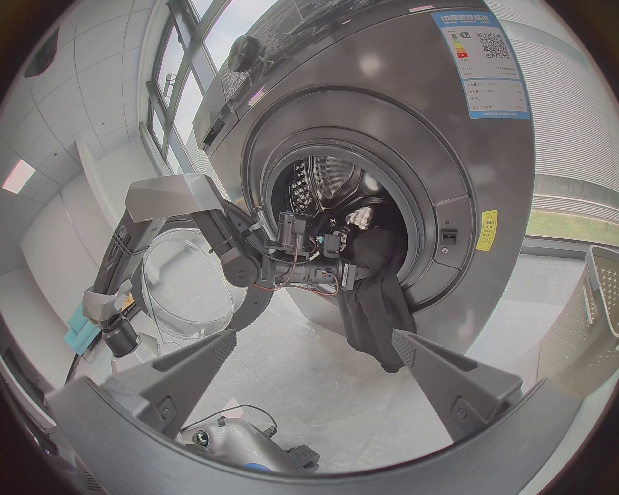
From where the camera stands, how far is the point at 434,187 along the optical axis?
15.4 centimetres

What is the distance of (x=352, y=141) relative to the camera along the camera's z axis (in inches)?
7.01

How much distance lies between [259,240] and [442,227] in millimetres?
369

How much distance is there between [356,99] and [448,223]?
0.579 ft

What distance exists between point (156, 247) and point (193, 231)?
10.8 cm

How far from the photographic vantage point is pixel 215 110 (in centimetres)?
23.8

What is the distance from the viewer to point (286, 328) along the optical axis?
2.353 feet

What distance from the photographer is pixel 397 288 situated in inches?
10.94

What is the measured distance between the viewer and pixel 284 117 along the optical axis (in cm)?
20.0

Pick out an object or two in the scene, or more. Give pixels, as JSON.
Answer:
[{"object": "garment", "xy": [376, 309]}]

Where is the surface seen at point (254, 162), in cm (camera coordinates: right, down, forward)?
(-10.5, -16.4, 29.2)

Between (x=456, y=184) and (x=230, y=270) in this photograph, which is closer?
(x=456, y=184)

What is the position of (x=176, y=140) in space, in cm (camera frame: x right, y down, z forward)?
(-187.9, -151.1, 172.0)

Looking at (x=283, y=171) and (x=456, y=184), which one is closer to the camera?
(x=456, y=184)

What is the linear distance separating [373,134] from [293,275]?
23.1 cm

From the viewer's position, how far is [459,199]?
0.461ft

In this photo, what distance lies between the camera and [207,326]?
0.430 metres

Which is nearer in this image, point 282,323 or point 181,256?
point 181,256
